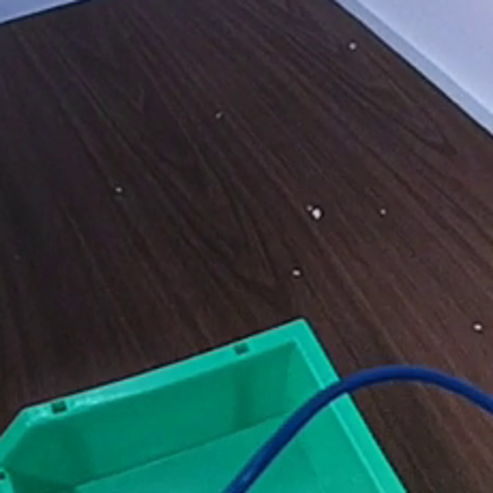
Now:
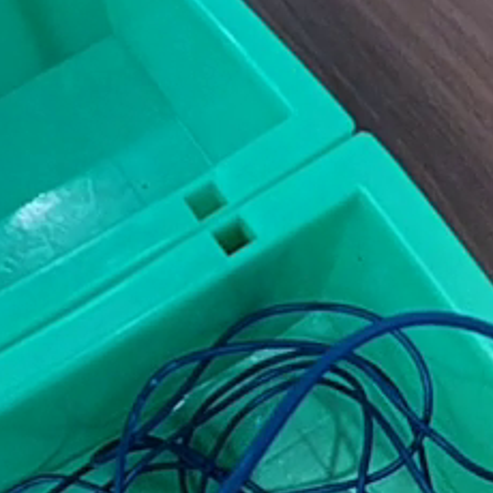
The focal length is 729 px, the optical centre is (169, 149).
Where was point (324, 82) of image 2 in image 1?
[406, 466]
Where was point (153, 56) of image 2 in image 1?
[310, 443]
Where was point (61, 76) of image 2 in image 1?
[245, 437]
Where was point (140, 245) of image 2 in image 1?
out of view
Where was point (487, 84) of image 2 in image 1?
out of view
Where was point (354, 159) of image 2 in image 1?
out of view
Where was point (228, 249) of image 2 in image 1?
out of view
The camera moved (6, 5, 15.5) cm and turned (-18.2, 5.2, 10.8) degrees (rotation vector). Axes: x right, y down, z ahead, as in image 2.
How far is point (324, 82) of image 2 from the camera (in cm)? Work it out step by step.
In image 1: (406, 466)
Lens distortion: too large to triangulate
Depth by eye ≈ 24.3 cm
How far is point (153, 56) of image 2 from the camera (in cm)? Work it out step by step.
In image 1: (310, 443)
Lens distortion: too large to triangulate
Depth by eye ≈ 22.7 cm
